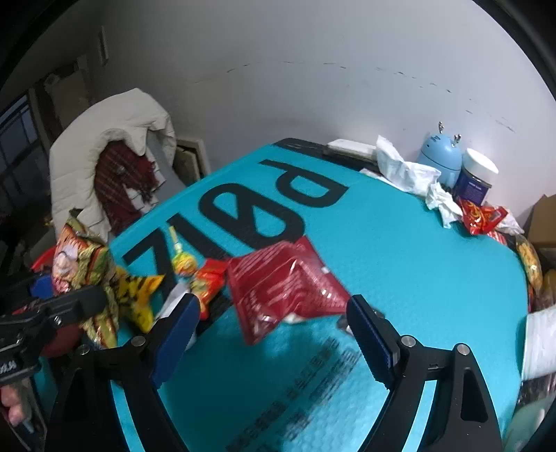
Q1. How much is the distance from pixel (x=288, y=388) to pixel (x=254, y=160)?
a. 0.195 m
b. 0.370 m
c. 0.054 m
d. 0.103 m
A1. b.

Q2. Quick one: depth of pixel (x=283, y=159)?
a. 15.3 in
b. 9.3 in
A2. a.

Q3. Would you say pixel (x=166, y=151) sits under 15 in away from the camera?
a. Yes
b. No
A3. b.

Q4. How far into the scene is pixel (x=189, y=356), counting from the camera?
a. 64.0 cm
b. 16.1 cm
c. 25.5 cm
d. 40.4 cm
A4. b.

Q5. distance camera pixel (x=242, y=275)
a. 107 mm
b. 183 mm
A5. b.

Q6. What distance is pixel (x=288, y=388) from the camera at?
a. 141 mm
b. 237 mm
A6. a.

